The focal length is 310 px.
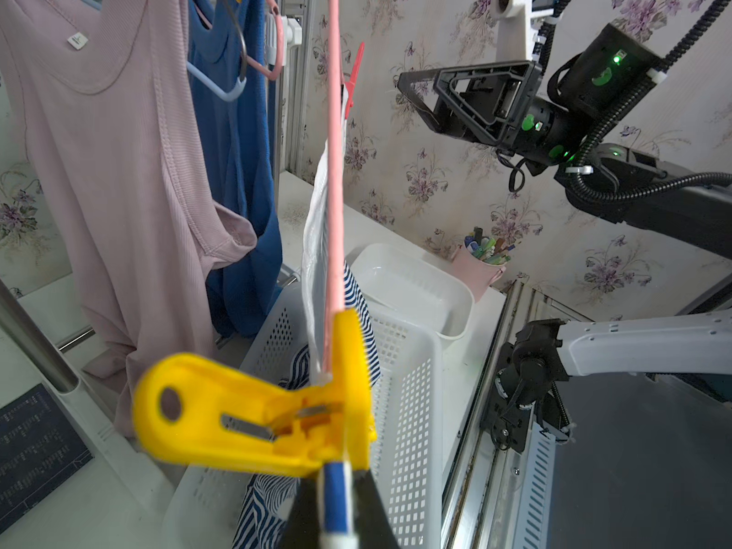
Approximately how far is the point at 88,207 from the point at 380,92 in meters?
0.678

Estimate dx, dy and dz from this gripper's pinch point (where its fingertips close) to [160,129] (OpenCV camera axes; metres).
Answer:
(-0.120, -0.134, 0.084)

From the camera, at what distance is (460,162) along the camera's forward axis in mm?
759

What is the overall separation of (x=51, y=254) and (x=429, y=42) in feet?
2.762

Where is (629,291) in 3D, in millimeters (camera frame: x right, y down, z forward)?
(567, 33, 722)

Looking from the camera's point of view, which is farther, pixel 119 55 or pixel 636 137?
pixel 636 137

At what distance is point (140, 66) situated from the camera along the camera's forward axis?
0.554 ft

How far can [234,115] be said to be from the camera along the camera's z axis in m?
0.258

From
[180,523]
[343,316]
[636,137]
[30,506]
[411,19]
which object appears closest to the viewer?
[343,316]

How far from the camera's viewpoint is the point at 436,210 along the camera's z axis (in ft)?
2.780

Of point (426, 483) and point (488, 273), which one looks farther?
point (488, 273)

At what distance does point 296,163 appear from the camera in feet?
3.201

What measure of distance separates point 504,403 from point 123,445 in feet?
1.869

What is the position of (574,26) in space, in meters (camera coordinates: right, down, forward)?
(0.357, -0.401, 0.561)

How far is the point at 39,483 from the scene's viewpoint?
32.8 cm

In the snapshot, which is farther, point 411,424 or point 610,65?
point 411,424

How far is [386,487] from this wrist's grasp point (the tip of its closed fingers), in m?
0.396

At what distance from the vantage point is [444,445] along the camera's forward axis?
19.56 inches

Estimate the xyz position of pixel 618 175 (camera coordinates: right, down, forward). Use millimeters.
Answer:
(256, -95, 338)

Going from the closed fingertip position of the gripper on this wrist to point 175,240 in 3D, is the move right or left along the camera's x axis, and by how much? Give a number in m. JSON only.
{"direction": "left", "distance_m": 0.144}

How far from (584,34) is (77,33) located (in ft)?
2.365

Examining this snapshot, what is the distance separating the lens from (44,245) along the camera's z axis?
49.2cm

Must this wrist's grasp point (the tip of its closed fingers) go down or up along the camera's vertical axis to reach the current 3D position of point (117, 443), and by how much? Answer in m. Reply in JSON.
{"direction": "down", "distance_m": 0.141}

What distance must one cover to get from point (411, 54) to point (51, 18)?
65.4cm

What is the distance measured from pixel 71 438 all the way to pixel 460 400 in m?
0.574

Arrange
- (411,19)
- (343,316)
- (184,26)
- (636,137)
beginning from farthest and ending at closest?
(411,19), (636,137), (184,26), (343,316)

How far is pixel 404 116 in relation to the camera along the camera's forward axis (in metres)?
0.767
